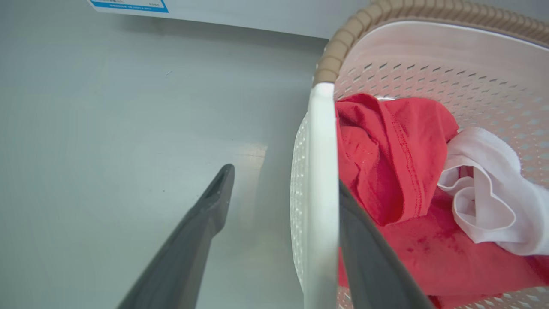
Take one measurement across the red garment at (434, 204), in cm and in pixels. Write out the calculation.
Real size ≈ 20.1 cm
Edge pixels: (360, 94), (495, 293)
Size in the image = √((495 − 360)² + (293 − 94)²) = 240 px
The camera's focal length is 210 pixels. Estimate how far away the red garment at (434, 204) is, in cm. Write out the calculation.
Depth = focal length × real size ÷ size in the image = 210 × 20.1 ÷ 240 = 17.6 cm
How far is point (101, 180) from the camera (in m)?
0.21
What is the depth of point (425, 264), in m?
0.17
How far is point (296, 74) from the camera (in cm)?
26.6
